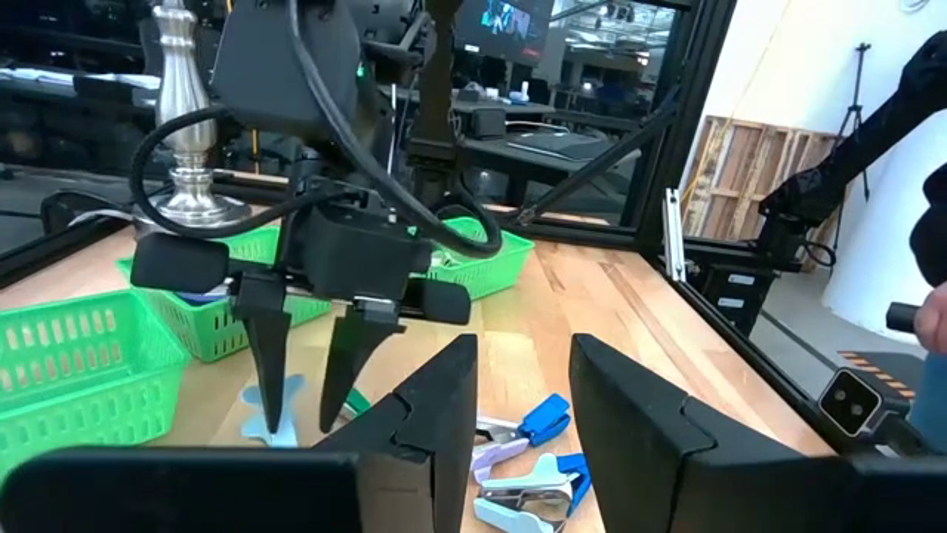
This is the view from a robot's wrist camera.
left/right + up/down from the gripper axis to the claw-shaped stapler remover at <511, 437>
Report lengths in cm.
Move 1.2 cm to the right and 16.5 cm down.
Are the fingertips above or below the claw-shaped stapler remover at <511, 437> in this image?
In the image, the fingertips are above the claw-shaped stapler remover at <511, 437>.
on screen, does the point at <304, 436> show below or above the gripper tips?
The point at <304, 436> appears below the gripper tips in the 2D image.
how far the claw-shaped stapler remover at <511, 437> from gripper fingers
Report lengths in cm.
I'd put it at 24.1 cm.
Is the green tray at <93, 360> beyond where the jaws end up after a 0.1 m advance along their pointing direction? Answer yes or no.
Yes
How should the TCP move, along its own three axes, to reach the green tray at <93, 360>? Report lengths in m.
In the end effector's own frame, reaching the green tray at <93, 360> takes a move of 0.282 m to the left, 0.118 m down and 0.196 m forward.
